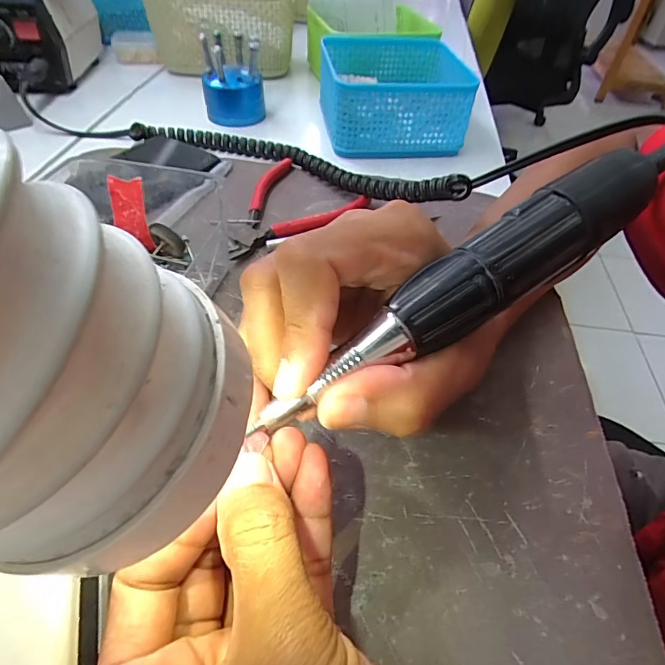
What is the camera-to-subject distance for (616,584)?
0.560 ft

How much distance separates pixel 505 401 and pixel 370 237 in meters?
0.138

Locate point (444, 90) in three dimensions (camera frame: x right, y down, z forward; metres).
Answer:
(0.096, -0.207, 0.372)

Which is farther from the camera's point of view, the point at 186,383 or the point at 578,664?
the point at 578,664

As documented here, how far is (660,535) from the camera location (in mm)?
387

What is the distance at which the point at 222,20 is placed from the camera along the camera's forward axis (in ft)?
1.542

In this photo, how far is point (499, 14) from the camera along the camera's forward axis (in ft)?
2.604

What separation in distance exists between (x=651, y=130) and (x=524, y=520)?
0.930ft

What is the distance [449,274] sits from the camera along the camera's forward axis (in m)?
0.140

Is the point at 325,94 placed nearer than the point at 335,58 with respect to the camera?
Yes

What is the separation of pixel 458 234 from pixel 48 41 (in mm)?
442

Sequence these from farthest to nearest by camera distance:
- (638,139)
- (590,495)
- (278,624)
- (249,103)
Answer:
(249,103) → (638,139) → (590,495) → (278,624)

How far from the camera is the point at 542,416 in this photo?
222mm

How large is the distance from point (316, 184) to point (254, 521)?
0.308 m

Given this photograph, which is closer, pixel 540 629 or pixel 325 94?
pixel 540 629

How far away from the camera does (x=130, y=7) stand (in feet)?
1.777

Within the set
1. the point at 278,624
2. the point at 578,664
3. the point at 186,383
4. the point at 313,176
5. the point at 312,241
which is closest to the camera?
the point at 186,383

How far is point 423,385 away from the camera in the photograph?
13.5 centimetres

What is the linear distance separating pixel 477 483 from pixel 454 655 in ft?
0.222

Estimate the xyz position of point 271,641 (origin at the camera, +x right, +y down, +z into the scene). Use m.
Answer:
(-0.013, 0.067, 0.094)

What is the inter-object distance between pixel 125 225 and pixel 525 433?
0.830 ft

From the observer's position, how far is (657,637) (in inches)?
6.25

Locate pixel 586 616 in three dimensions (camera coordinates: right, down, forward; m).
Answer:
(0.097, 0.109, 0.163)
